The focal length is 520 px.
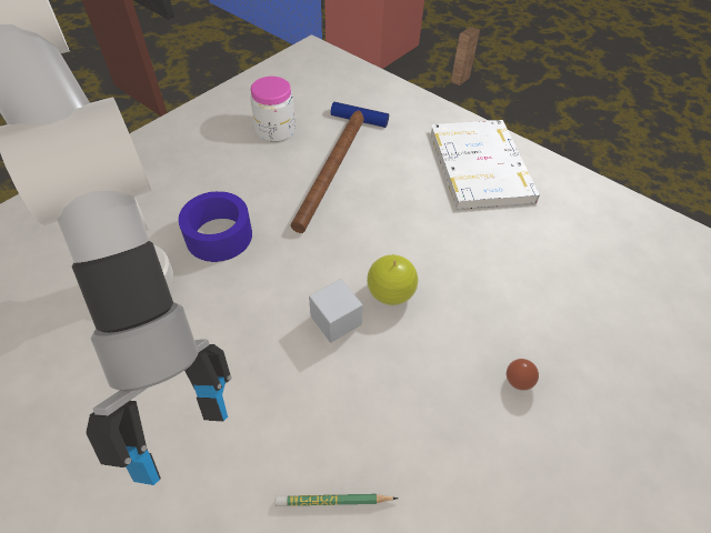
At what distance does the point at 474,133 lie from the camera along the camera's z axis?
0.960m

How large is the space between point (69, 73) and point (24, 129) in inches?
2.14

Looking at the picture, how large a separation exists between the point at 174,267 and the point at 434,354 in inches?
15.90

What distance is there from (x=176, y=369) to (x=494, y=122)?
2.585 ft

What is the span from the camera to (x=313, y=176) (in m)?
0.910

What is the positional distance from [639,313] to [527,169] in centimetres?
30.5

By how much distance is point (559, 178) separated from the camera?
0.921m

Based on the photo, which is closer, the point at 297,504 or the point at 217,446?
the point at 297,504

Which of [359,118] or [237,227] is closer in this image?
[237,227]

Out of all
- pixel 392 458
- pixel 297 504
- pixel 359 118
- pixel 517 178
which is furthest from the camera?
pixel 359 118

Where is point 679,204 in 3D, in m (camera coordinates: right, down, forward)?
(1.322, -0.252, 2.123)

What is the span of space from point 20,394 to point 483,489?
577 mm

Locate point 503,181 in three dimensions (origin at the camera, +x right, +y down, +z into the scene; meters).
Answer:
(0.252, -0.144, 0.883)

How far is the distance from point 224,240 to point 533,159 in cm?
57.4

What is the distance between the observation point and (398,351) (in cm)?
70.1

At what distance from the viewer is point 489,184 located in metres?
0.877

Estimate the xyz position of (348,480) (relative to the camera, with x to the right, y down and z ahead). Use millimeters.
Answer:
(-8, 246, 597)

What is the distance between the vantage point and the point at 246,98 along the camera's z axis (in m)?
1.046

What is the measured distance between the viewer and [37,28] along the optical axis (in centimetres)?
35.6

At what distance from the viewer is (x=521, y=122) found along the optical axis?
243.6 cm

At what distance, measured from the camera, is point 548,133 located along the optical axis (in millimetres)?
2389

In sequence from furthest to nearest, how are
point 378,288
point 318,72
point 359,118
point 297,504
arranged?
point 318,72 > point 359,118 > point 378,288 > point 297,504
